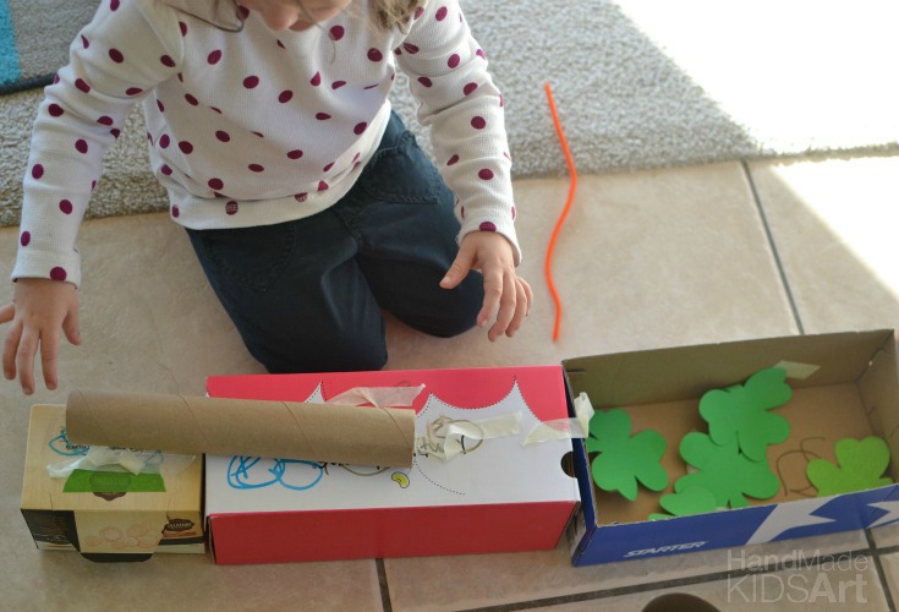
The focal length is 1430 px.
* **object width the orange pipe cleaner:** 0.5 cm.
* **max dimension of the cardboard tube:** 26.6 cm.
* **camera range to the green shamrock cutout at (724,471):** 122.9 cm.
